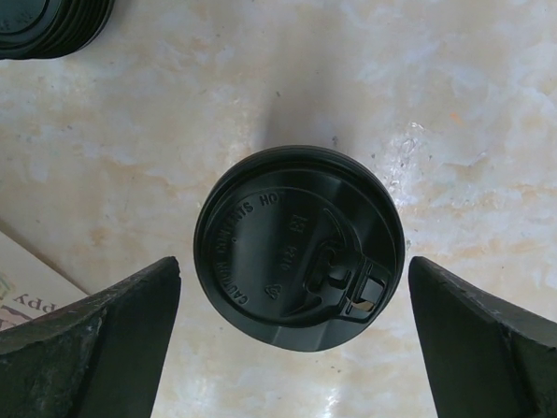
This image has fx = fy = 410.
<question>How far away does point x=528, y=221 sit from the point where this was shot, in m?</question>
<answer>0.254</answer>
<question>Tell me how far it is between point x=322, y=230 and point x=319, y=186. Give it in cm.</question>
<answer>1.8</answer>
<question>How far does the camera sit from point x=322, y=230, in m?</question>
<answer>0.160</answer>
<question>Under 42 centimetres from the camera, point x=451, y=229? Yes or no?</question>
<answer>Yes.</answer>
